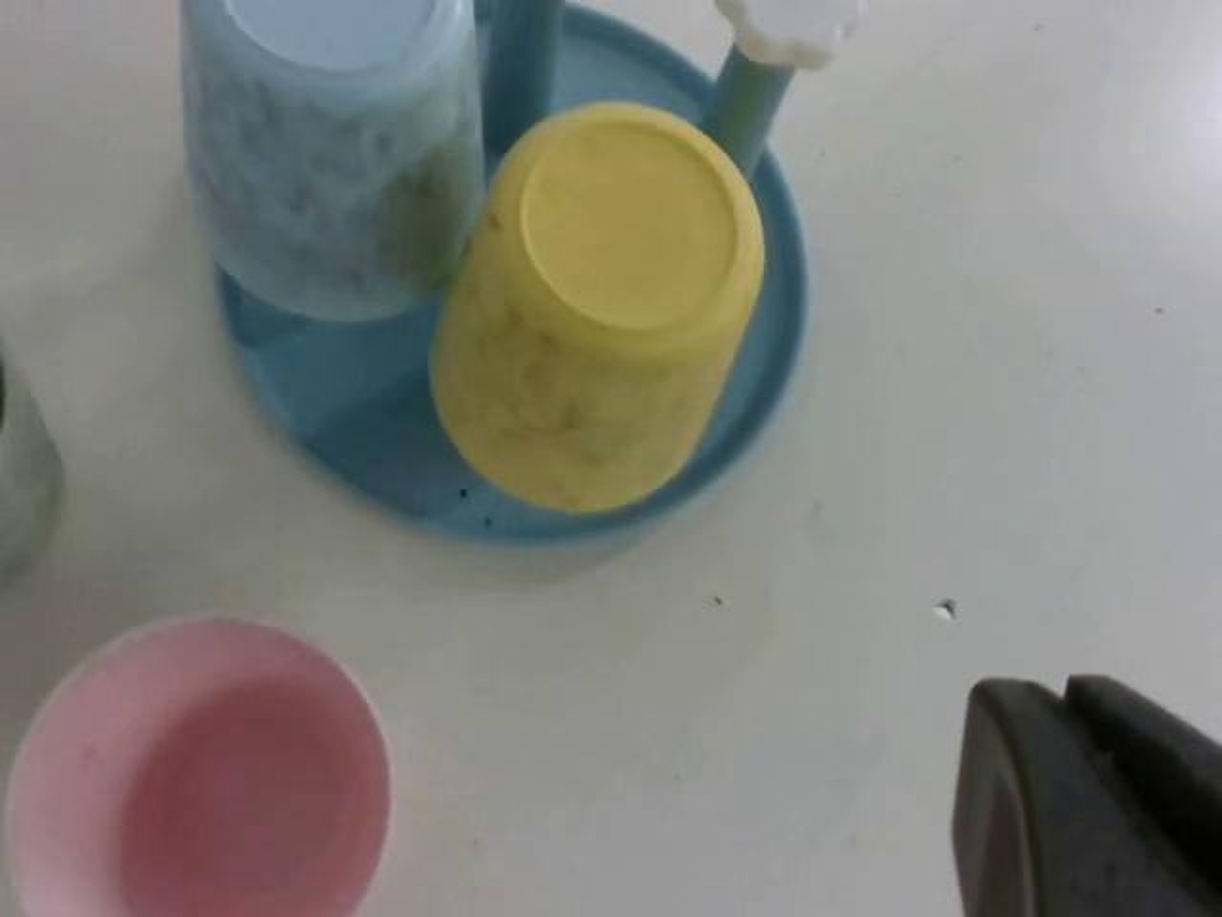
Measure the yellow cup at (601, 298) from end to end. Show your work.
Actual size ≈ 10.5 cm
Edges: (525, 498), (672, 115)
Size in the image = sqrt((672 - 525)^2 + (498 - 115)^2) = 410 px
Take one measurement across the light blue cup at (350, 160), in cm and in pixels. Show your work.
Actual size ≈ 7.0 cm
Edges: (188, 160), (482, 160)
Size in the image = 482 - 188 = 294 px
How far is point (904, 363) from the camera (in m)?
0.417
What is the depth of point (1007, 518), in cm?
40.4
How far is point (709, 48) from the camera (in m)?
0.446
